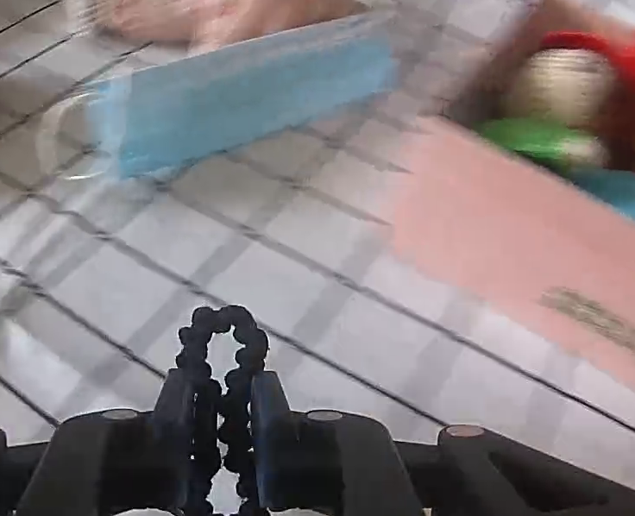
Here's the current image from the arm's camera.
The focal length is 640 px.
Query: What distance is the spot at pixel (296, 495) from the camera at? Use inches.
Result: 3.3 inches.
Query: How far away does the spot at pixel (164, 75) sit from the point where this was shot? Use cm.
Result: 28.2 centimeters.
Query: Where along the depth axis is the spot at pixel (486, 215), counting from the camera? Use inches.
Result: 9.2 inches.
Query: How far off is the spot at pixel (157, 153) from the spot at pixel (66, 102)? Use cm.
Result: 7.5 centimeters.
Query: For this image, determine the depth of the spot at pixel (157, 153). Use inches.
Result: 11.3 inches.
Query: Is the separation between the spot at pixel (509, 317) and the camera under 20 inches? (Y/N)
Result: Y.
